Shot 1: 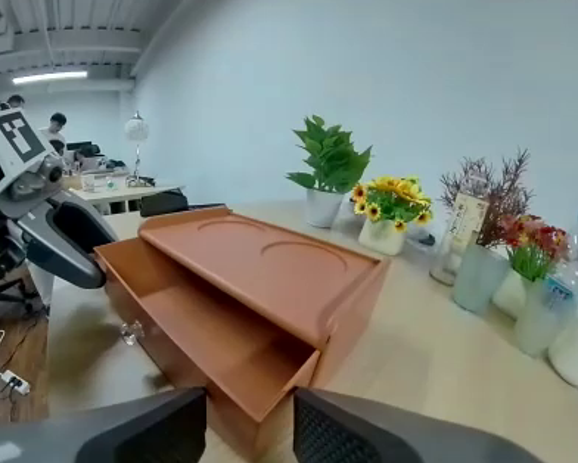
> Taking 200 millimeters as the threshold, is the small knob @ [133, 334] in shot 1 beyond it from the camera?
Nope.
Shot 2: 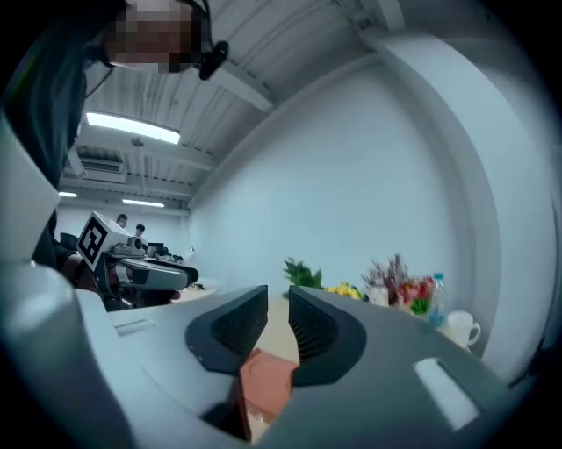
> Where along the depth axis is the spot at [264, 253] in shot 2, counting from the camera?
Around 1456 millimeters.
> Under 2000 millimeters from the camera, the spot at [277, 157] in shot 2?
Yep.
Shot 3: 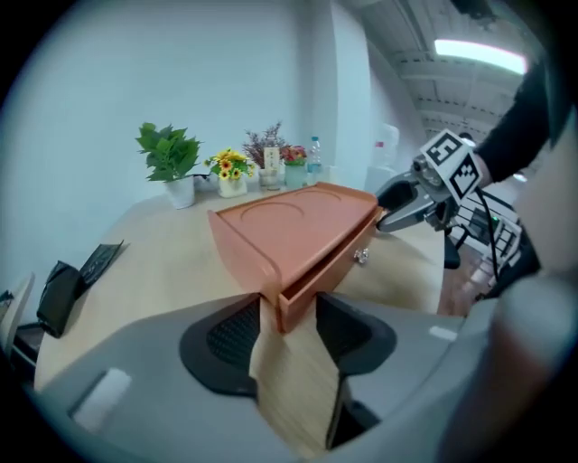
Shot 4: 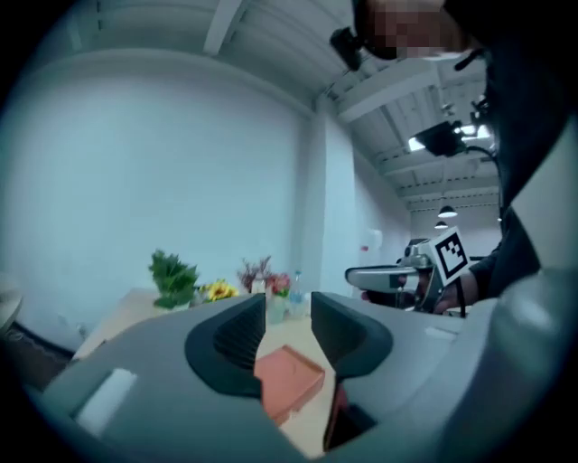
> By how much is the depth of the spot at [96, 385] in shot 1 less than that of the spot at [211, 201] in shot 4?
754 millimeters.
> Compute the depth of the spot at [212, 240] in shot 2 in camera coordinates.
Around 2550 millimeters.
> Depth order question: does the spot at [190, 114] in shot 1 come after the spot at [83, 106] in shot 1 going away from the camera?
Nope.
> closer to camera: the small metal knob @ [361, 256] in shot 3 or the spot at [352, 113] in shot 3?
The small metal knob @ [361, 256] in shot 3.
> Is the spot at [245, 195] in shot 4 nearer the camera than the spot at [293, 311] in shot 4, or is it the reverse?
The spot at [293, 311] in shot 4.
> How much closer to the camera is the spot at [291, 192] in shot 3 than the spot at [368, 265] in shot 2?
498 millimeters.
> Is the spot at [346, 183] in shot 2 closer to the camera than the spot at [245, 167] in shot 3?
Nope.
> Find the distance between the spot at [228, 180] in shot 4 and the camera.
Around 911 millimeters.
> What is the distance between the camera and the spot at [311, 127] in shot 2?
Around 1061 millimeters.
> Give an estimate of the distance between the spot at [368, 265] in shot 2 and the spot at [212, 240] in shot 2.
Around 2683 millimeters.
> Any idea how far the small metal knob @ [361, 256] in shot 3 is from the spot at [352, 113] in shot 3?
Around 1214 millimeters.
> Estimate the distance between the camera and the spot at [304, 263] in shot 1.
Around 201 millimeters.
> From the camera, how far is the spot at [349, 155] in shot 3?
Around 995 millimeters.
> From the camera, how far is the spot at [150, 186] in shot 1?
Around 1105 millimeters.
